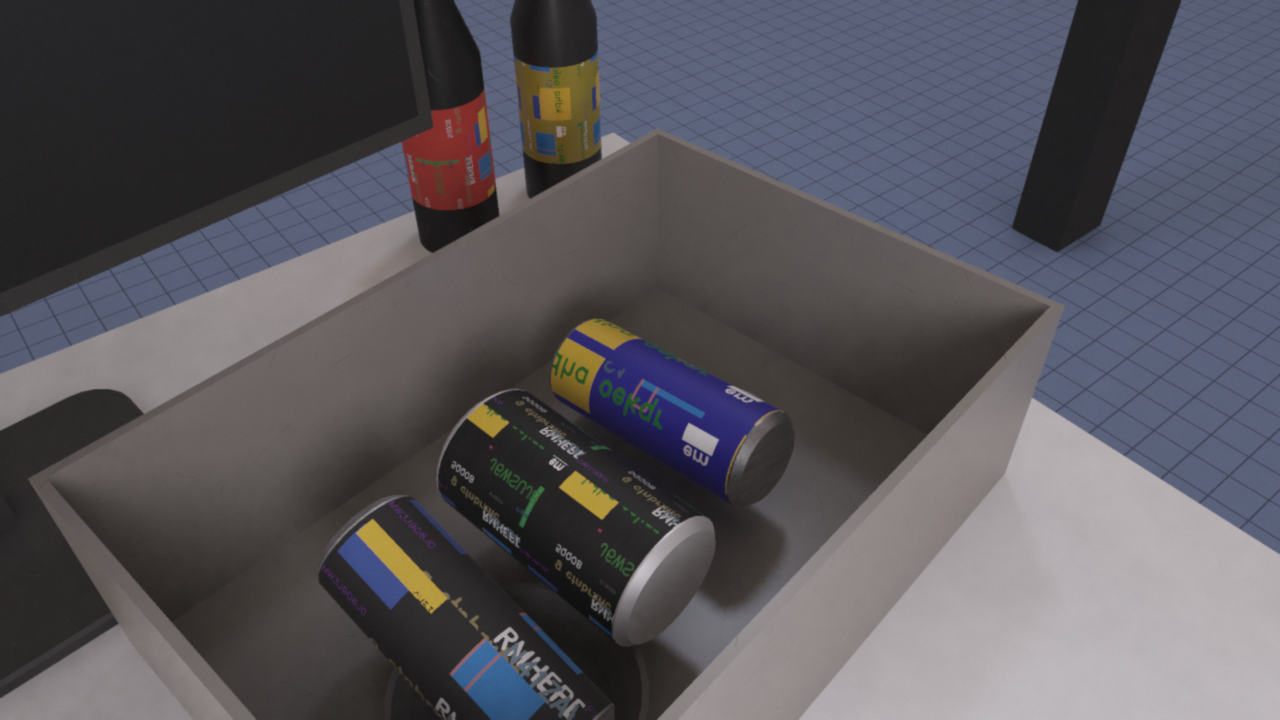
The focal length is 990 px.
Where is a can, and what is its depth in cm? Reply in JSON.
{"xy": [576, 515], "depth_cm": 41.9}
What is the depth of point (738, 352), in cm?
62.8
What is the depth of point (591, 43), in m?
0.68
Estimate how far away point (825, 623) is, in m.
0.41
